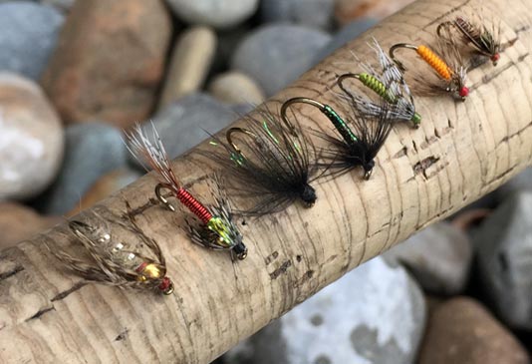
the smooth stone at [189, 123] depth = 31.1 centimetres
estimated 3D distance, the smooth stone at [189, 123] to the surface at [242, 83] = 4.4 centimetres
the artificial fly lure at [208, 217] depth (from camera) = 16.5 centimetres
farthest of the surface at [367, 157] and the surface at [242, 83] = The surface at [242, 83]
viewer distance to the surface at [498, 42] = 18.7 centimetres
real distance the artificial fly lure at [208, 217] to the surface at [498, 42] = 6.4 centimetres
